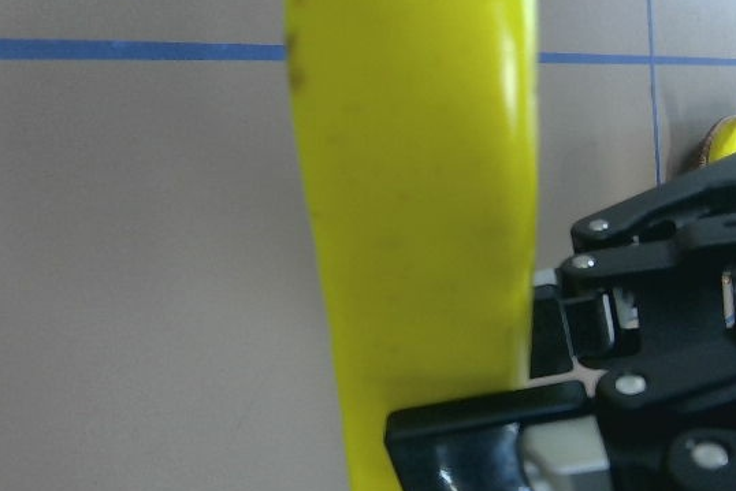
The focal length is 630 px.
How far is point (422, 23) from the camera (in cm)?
10.1
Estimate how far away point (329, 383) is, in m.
0.466
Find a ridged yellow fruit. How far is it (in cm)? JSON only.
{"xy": [413, 54], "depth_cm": 10.3}
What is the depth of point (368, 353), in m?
0.128
